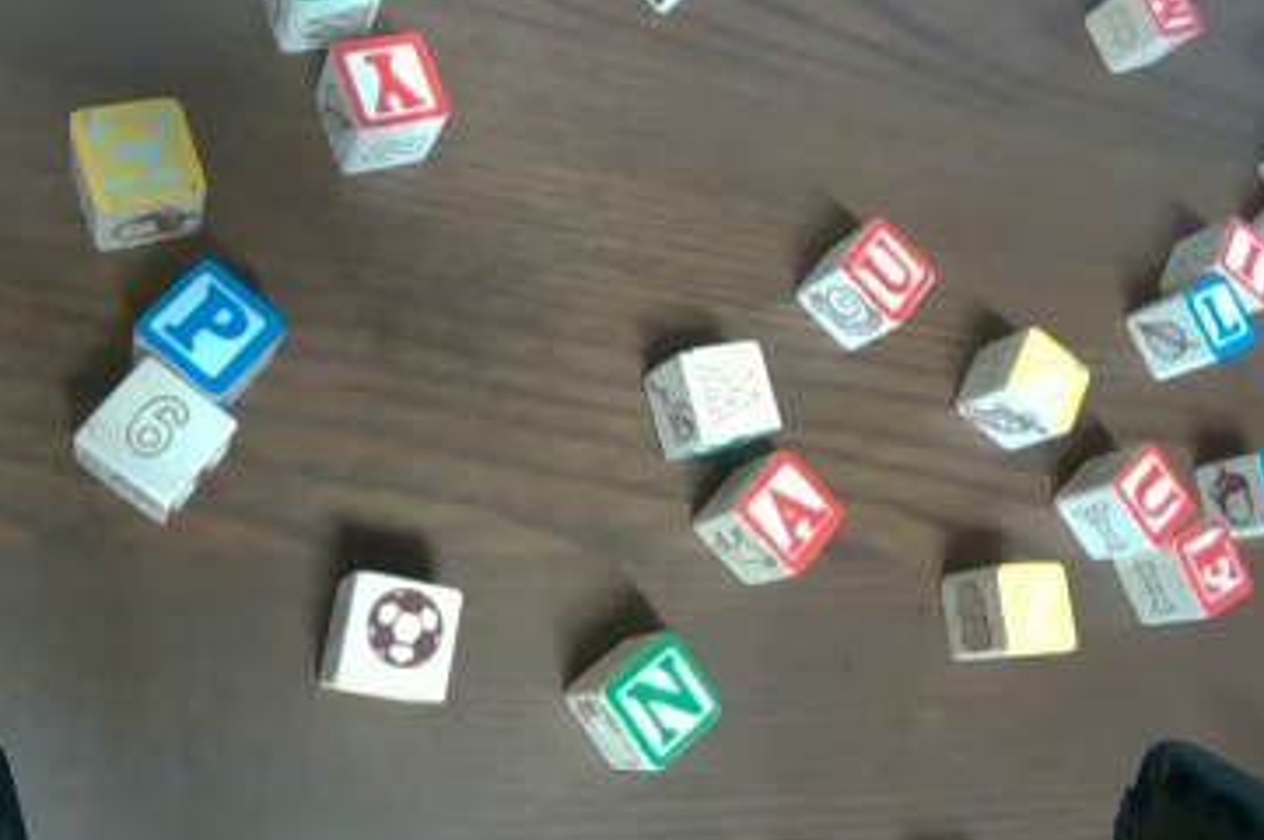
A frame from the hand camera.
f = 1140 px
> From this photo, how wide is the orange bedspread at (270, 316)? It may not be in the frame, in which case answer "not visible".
not visible
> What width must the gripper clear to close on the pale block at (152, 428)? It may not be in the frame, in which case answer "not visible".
~3.0cm
